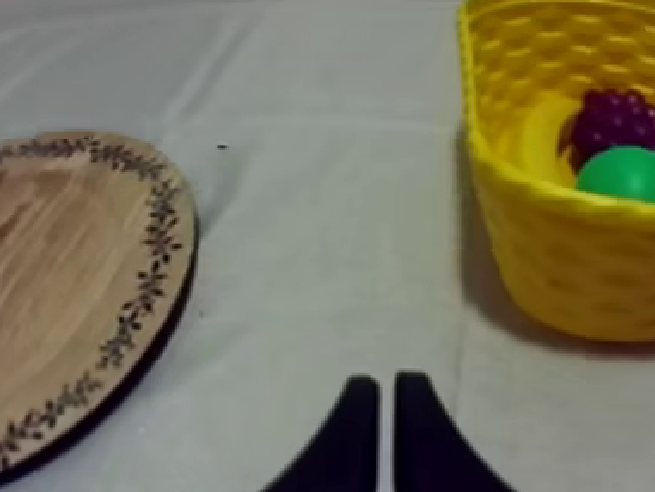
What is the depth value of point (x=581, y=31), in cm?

40.1

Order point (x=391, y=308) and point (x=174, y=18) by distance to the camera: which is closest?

point (x=391, y=308)

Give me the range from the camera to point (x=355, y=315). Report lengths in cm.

34.7

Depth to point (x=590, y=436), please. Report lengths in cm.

27.9

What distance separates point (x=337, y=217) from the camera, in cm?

40.1

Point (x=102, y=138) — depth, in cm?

47.5

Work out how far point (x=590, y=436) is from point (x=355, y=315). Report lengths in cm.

13.4

